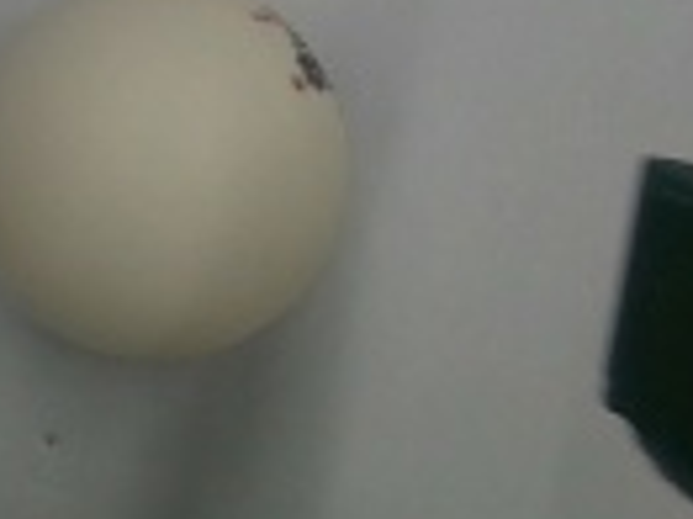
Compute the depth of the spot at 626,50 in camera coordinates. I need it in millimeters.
163 millimetres
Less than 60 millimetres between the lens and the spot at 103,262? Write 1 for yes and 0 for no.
0
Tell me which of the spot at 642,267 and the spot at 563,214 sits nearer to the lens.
the spot at 642,267
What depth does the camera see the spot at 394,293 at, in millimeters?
156 millimetres
